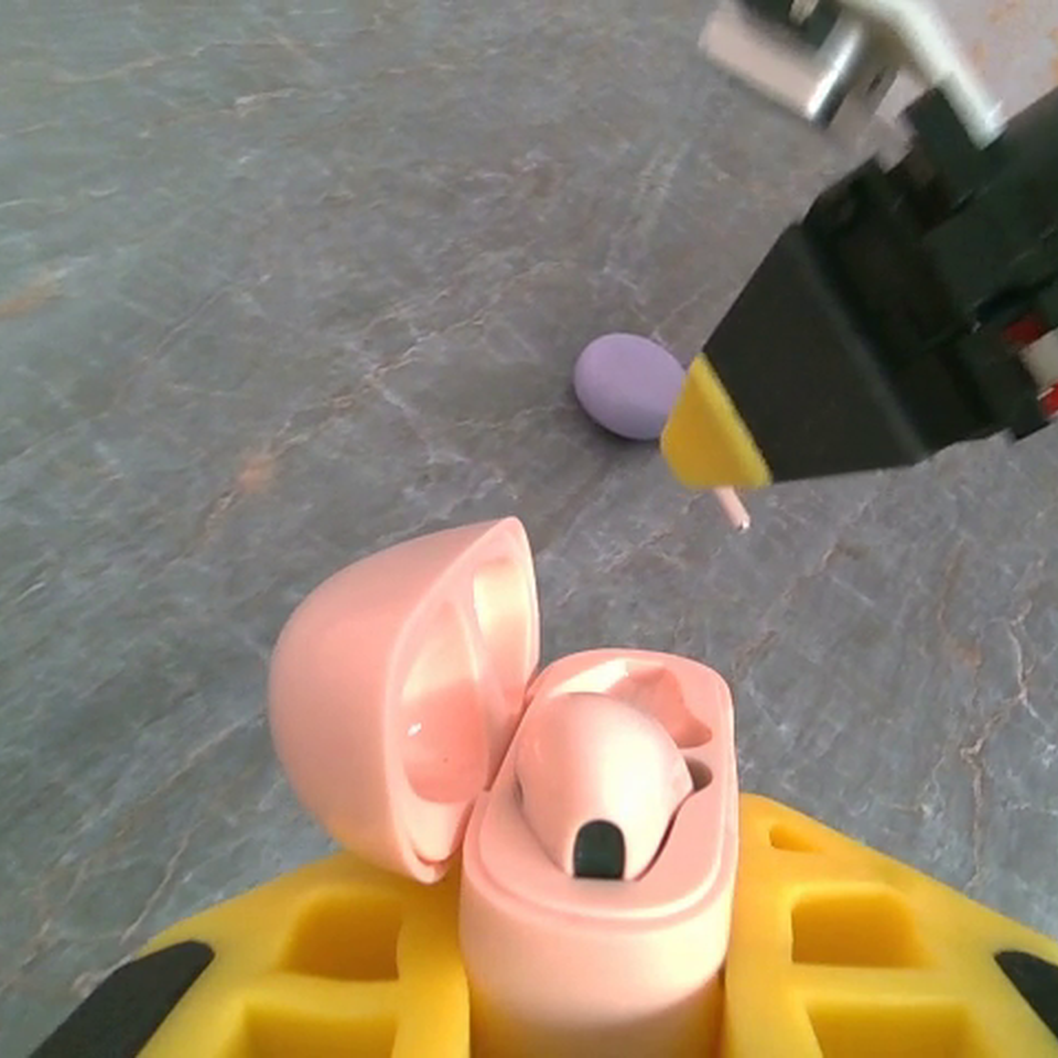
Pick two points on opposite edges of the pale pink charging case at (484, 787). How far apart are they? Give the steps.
Physical size ≈ 3.6 cm
Edge pixels: (294, 787), (735, 787)
Apparent size = 735 - 294 = 441 px
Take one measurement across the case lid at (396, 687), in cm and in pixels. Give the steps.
Physical size ≈ 3.1 cm
Edge pixels: (326, 830), (476, 525)
Apparent size = √((476 - 326)² + (830 - 525)²) = 340 px
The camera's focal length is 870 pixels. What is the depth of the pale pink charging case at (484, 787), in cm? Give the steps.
Distance from the camera = focal length · physical size / apparent size = 870 · 3.6 / 441 = 7.1 cm
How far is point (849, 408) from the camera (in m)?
0.189
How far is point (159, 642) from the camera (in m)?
0.243
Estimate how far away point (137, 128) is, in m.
0.357
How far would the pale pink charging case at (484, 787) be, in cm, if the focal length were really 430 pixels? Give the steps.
Distance from the camera = focal length · physical size / apparent size = 430 · 3.6 / 441 = 3.5 cm
